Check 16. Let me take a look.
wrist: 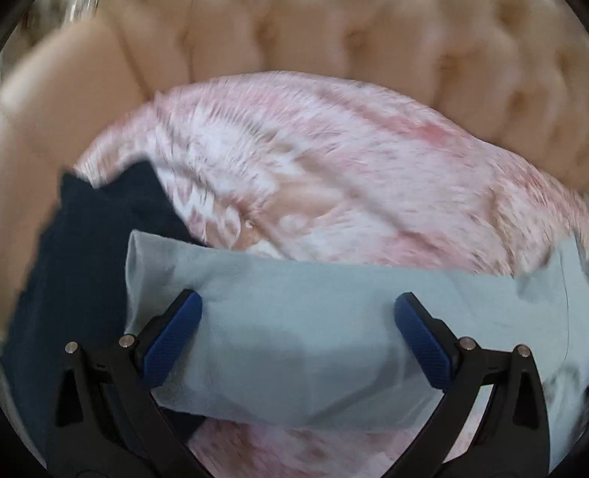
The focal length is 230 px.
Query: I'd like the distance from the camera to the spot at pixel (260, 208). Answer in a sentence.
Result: The range from the camera to the spot at pixel (260, 208) is 167 millimetres.
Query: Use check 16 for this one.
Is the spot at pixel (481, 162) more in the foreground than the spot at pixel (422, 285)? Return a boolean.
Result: false
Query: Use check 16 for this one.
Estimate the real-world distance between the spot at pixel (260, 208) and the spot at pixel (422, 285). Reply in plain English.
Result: Straight-line distance, the spot at pixel (260, 208) to the spot at pixel (422, 285): 121 millimetres.
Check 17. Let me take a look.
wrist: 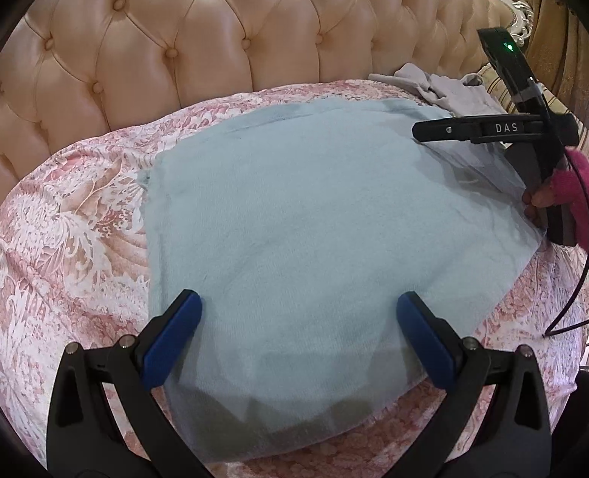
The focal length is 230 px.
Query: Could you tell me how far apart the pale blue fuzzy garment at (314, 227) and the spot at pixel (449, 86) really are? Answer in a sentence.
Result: distance from the pale blue fuzzy garment at (314, 227) to the spot at pixel (449, 86) is roughly 499 millimetres
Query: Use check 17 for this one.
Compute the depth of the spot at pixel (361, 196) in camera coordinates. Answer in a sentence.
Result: From the look of it, the spot at pixel (361, 196) is 159 millimetres from the camera.
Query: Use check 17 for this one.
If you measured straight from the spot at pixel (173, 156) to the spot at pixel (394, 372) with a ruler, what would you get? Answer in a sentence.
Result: From the spot at pixel (173, 156) to the spot at pixel (394, 372) it is 244 millimetres.
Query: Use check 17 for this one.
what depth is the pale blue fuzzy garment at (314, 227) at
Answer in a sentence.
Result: The pale blue fuzzy garment at (314, 227) has a depth from the camera of 145 millimetres.
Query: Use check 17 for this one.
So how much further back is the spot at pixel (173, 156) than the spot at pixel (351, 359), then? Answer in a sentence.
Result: Relative to the spot at pixel (351, 359), the spot at pixel (173, 156) is further back by 90 millimetres.
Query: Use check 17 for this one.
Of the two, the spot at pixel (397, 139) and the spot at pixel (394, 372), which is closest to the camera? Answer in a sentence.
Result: Of the spot at pixel (397, 139) and the spot at pixel (394, 372), nearest the camera position is the spot at pixel (394, 372).
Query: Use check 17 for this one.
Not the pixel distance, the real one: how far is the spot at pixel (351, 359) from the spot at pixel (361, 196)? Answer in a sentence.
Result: Measured point to point, the spot at pixel (351, 359) and the spot at pixel (361, 196) are 108 millimetres apart.
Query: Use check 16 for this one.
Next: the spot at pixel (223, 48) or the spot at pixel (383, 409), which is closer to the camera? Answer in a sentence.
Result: Of the spot at pixel (223, 48) and the spot at pixel (383, 409), the lower depth value goes to the spot at pixel (383, 409).
